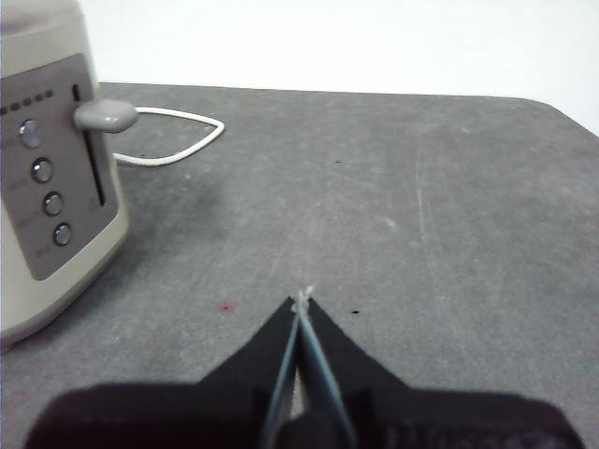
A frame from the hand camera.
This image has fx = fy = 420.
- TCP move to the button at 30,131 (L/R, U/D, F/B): Left: 139 mm, up: 39 mm, forward: 100 mm
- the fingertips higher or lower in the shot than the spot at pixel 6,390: Higher
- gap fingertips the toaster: 182 mm
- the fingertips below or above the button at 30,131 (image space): Below
